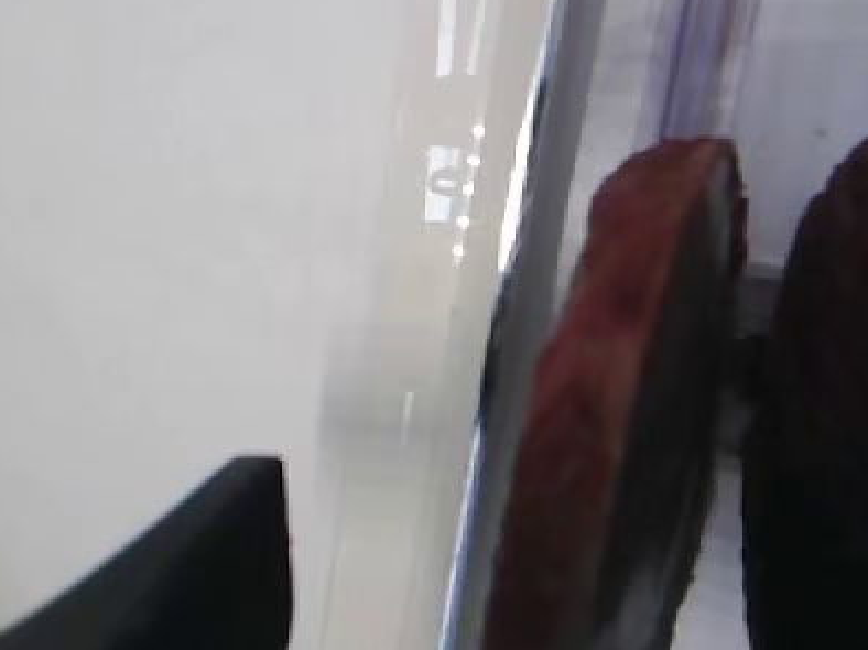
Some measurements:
How far left or right of the fingertips is the inner patty at (x=602, y=470)? Use millimetres. Answer in JSON. Count left as positive.
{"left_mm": -8}
in gripper frame, up/down to the inner patty at (x=602, y=470)? Use millimetres. Answer in JSON. Positive means up.
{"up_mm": 11}
